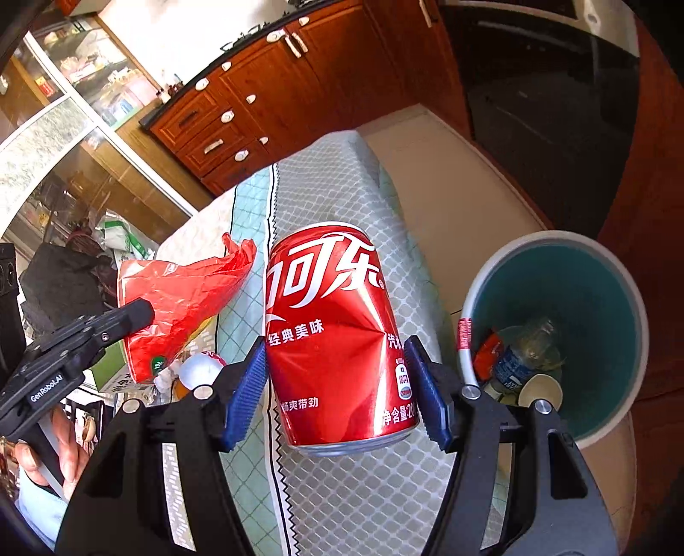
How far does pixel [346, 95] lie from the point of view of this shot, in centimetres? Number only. 104.4
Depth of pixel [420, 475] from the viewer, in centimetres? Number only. 13.7
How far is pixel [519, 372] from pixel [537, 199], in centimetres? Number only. 52.9
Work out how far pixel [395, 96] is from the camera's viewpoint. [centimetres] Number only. 107.0
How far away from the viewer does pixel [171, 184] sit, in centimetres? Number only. 107.5
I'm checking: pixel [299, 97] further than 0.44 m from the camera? yes
